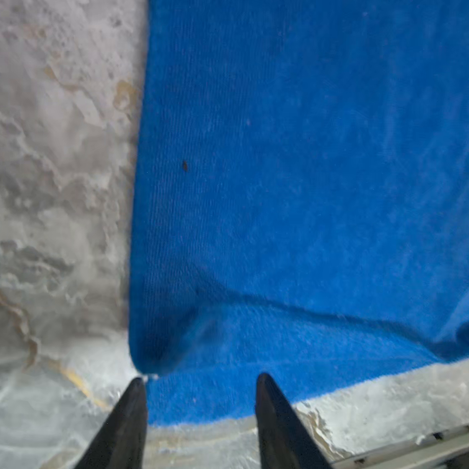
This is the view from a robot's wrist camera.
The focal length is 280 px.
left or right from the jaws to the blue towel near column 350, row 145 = right
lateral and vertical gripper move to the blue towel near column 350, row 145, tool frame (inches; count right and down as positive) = [2.7, -2.5]
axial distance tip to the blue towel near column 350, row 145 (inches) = 2.6
